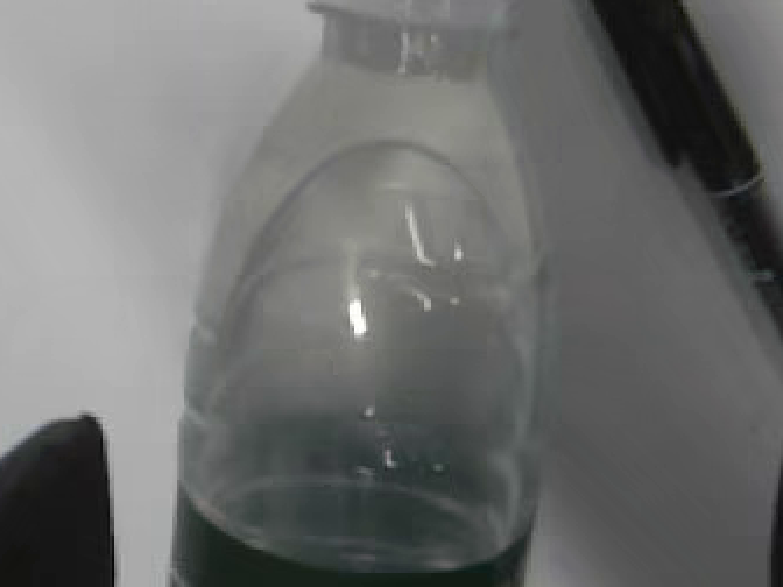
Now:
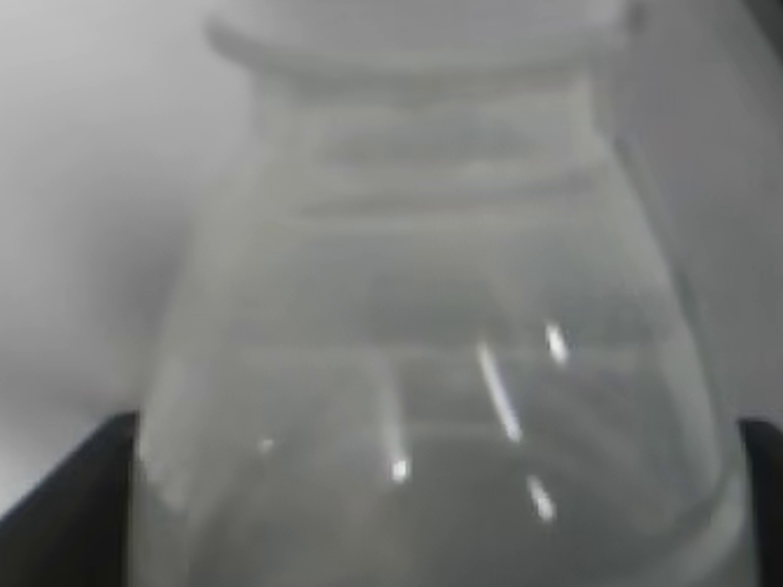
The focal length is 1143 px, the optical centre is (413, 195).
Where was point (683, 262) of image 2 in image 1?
[565, 239]
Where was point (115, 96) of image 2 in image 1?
[249, 85]
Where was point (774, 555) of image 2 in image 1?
on the gripper
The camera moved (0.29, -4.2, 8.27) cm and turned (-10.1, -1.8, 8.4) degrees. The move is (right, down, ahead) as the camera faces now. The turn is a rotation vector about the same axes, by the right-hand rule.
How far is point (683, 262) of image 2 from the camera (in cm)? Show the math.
Same point in image 1: (565, 239)
Lens distortion: small
Corrected for the turn = (565, 239) rotated by (10.1, 1.8, -8.4) degrees = (593, 11)
Parallax in y = 11 - 262 = -251 px
Pixels from centre = 11 - 195 = -184 px
Depth = (focal length * move down - pixels from centre * move ahead) / parallax = (1143 * (-4.2) - (-184) * 8.27) / (-251) = (-4800.6 - (-1521.68)) / (-251) = -3278.92 / (-251) = 13.1 cm
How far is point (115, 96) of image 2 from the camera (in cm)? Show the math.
Same point in image 1: (249, 85)
Lens distortion: small
Corrected for the turn = (249, 85) rotated by (10.1, 1.8, -8.4) degrees = (251, -99)
Parallax in y = -99 - 96 = -195 px
Pixels from centre = -99 - 195 = -294 px
Depth = (focal length * move down - pixels from centre * move ahead) / parallax = (1143 * (-4.2) - (-294) * 8.27) / (-195) = (-4800.6 - (-2431.38)) / (-195) = -2369.22 / (-195) = 12.1 cm
